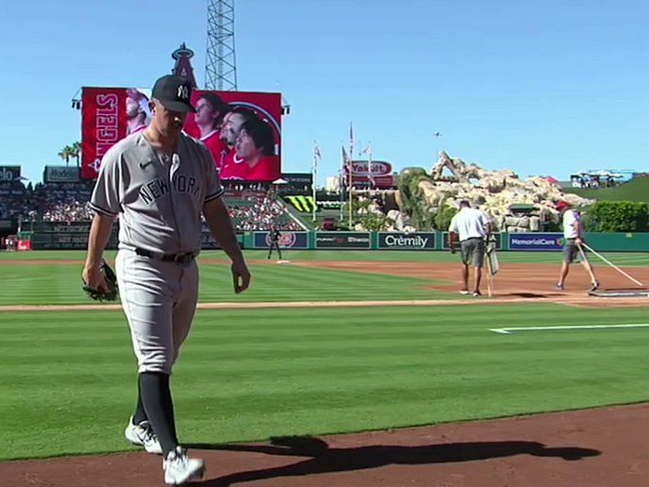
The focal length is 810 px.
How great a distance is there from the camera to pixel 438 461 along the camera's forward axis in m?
4.44

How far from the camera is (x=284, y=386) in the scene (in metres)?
6.31

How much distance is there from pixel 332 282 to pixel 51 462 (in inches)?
679

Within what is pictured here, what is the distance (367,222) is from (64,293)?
6217cm

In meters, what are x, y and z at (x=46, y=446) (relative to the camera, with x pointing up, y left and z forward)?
(-1.14, 1.56, 4.42)

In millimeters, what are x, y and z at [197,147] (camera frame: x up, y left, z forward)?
(523, 692, 4386)

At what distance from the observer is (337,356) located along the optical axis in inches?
310

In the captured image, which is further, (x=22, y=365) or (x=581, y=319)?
(x=581, y=319)

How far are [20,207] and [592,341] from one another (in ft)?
206

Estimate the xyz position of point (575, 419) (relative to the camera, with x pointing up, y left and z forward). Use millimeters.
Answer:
(-1169, -1661, 5514)

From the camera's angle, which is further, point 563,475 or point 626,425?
point 626,425

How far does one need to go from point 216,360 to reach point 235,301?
22.6 ft

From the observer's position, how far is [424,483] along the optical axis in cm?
404

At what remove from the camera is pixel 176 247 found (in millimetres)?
4100

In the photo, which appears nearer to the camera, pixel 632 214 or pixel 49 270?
pixel 49 270

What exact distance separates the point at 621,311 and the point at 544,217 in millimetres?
56947

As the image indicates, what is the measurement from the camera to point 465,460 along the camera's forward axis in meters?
4.47

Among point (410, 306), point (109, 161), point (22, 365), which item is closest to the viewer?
point (109, 161)

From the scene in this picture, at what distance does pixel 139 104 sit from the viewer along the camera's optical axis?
164 ft

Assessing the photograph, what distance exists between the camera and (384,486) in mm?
3967

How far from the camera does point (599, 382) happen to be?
6812 mm

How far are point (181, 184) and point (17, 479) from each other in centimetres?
168

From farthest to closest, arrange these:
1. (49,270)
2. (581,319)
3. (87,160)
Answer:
(87,160) > (49,270) > (581,319)
